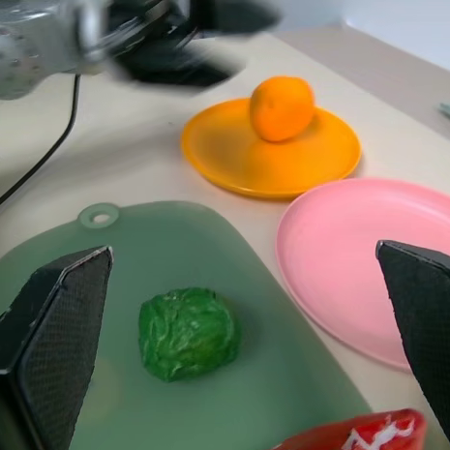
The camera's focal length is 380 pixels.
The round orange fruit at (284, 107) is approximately 7 centimetres in width.
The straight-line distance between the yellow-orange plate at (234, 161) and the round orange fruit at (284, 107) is 8 centimetres.
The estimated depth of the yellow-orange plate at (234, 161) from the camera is 42 centimetres.
